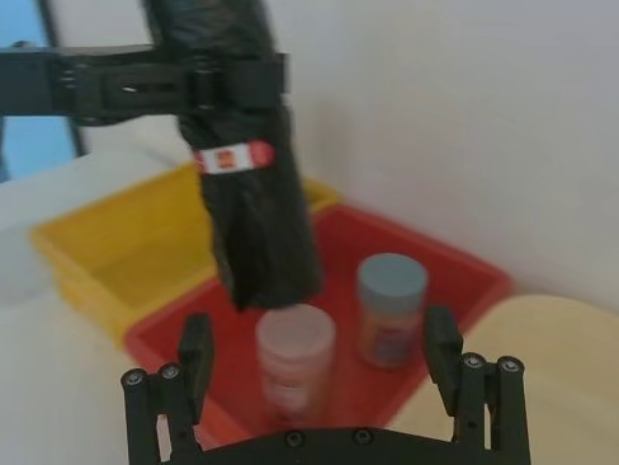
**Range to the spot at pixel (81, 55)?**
Approx. 17.8 cm

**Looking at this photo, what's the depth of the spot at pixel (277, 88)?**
Approx. 19.4 cm

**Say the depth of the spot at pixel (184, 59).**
Approx. 18.5 cm

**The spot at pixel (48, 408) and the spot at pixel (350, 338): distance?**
Approx. 23.9 cm

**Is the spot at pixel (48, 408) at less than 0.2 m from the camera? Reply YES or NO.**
NO

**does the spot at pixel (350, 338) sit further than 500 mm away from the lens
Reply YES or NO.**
NO

